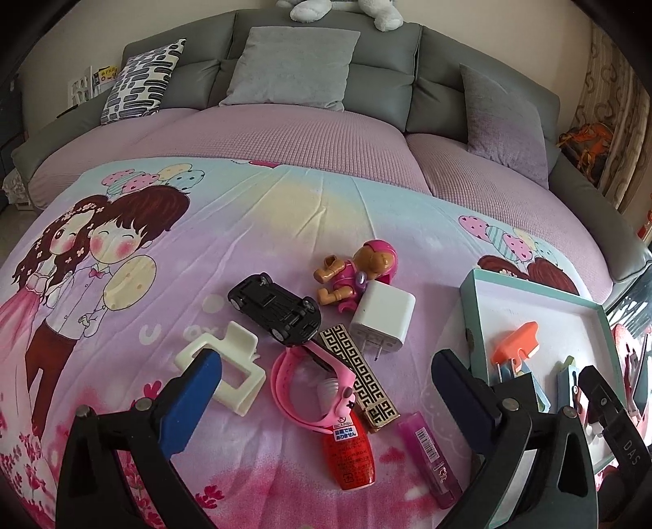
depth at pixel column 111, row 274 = 189 millimeters
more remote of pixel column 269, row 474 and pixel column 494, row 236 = pixel column 494, row 236
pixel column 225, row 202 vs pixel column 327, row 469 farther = pixel column 225, row 202
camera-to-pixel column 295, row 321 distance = 162 millimeters
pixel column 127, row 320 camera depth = 165 millimeters
